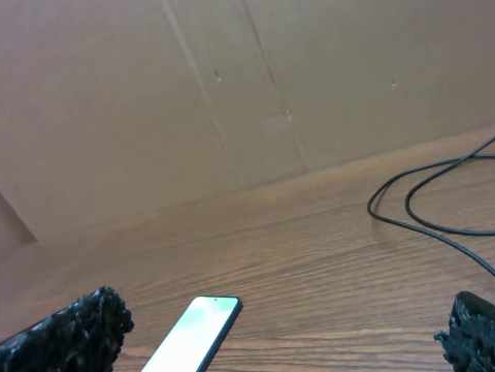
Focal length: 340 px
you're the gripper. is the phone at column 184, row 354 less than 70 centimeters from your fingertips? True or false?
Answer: True.
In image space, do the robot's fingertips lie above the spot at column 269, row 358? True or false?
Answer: True.
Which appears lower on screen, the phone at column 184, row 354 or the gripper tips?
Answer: The phone at column 184, row 354.
